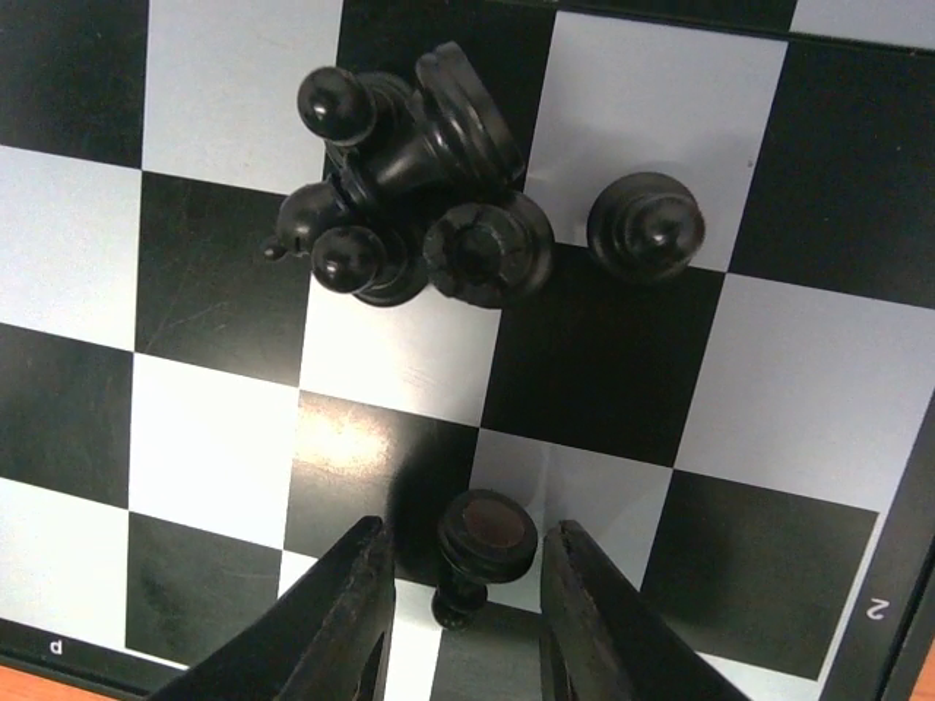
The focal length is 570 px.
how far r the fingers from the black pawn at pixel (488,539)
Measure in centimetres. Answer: 1.0
